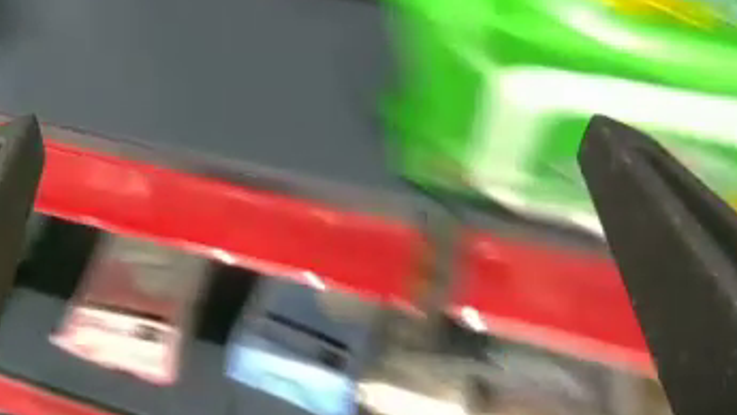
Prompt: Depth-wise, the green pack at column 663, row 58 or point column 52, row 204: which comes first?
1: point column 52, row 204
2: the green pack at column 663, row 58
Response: 2

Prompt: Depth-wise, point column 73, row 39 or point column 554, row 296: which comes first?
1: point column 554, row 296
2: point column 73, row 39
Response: 1

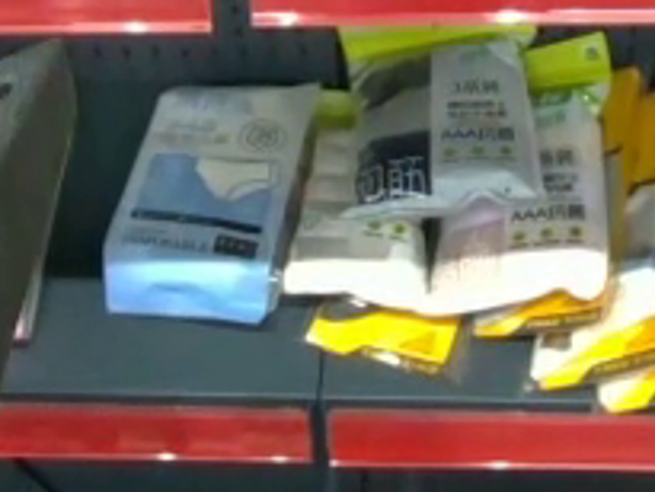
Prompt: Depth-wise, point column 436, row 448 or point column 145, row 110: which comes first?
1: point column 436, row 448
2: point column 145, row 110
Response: 1

